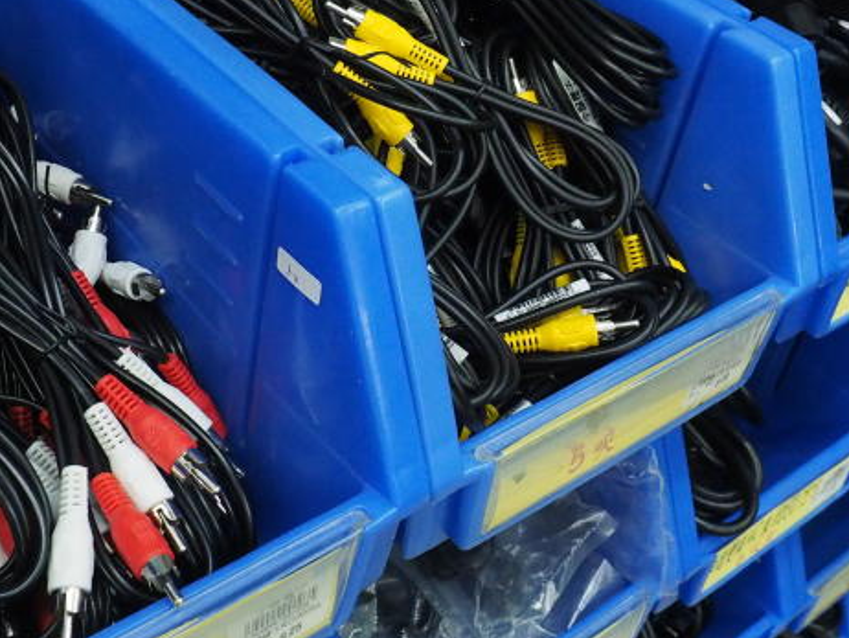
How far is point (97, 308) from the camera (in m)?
0.58
